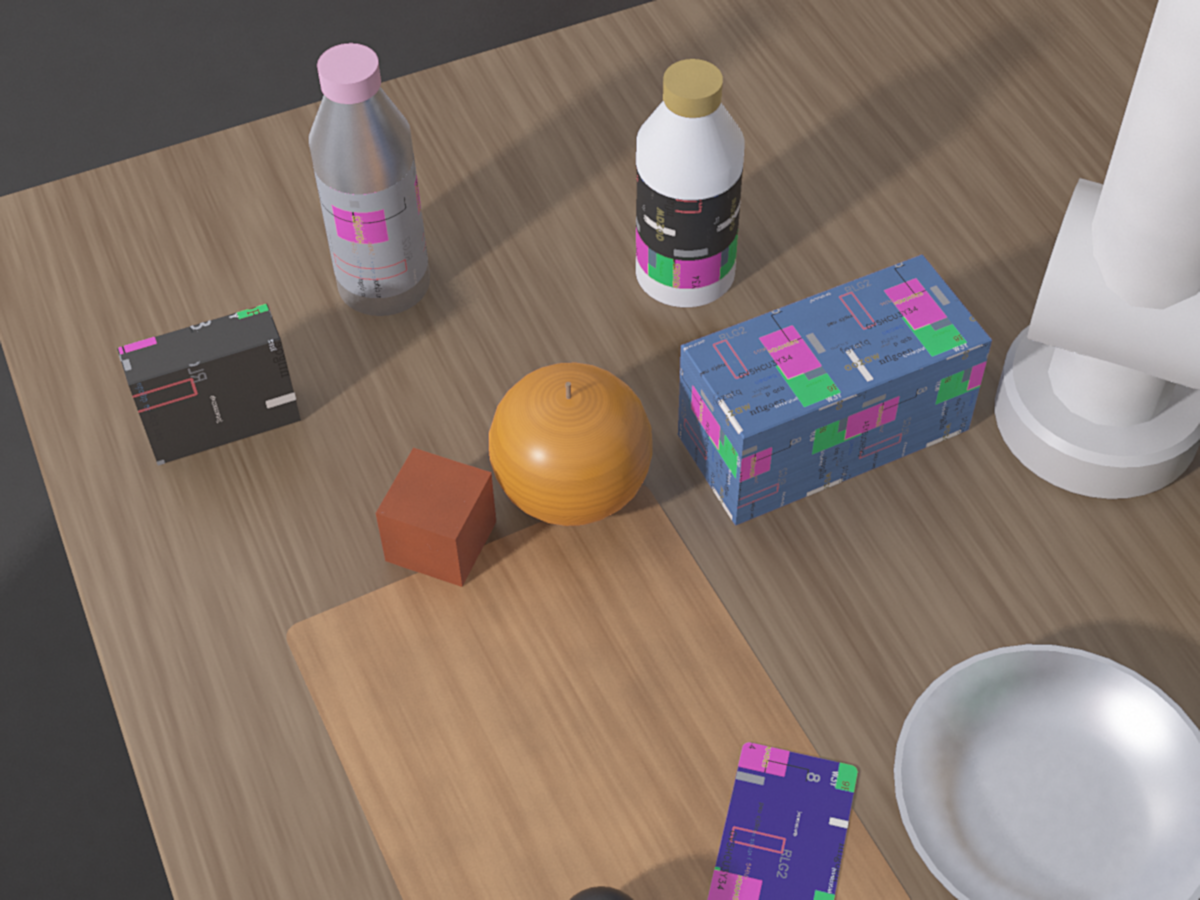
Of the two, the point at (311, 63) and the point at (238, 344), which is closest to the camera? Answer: The point at (238, 344)
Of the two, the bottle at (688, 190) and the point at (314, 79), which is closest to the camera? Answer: The bottle at (688, 190)
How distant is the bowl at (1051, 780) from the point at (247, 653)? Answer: 385 mm
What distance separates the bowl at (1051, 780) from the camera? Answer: 790 mm
